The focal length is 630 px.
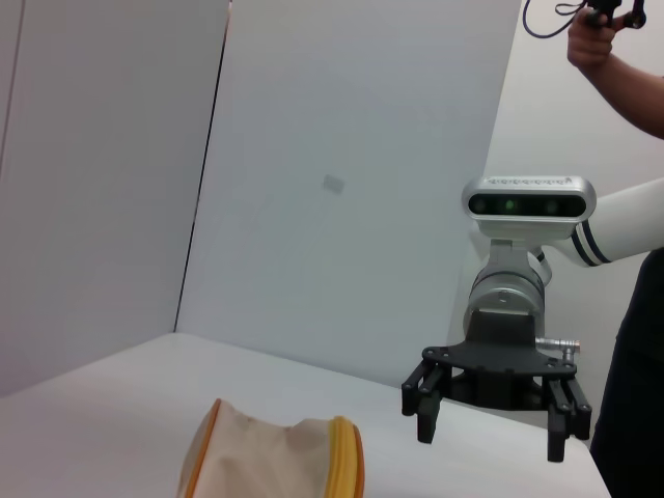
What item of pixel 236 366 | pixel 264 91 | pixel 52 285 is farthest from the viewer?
pixel 264 91

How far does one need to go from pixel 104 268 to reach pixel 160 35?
0.947 feet

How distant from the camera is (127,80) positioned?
0.719 metres

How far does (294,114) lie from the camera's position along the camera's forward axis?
0.920 metres

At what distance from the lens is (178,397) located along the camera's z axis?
0.697 m

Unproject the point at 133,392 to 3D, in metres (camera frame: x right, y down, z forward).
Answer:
(-0.207, 0.152, 0.686)

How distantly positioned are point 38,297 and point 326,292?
398 mm

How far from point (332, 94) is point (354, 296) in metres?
0.290

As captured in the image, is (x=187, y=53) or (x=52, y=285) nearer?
(x=52, y=285)

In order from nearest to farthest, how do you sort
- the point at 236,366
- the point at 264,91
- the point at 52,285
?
1. the point at 52,285
2. the point at 236,366
3. the point at 264,91

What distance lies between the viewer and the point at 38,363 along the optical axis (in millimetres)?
659

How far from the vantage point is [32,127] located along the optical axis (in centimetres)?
58.8

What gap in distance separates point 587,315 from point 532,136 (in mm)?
455

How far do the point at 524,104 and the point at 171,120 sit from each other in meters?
0.942

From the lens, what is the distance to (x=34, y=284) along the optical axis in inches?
24.78

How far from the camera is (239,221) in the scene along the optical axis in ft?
3.089

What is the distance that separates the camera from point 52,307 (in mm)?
664

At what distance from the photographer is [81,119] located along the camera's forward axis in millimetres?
654

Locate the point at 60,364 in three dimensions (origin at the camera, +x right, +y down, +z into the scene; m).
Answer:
(-0.288, 0.123, 0.696)

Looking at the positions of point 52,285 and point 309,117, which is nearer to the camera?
point 52,285

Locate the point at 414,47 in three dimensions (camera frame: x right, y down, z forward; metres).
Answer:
(0.124, -0.284, 0.880)

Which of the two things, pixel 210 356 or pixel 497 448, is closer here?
pixel 497 448

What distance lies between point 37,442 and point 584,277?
1.330m
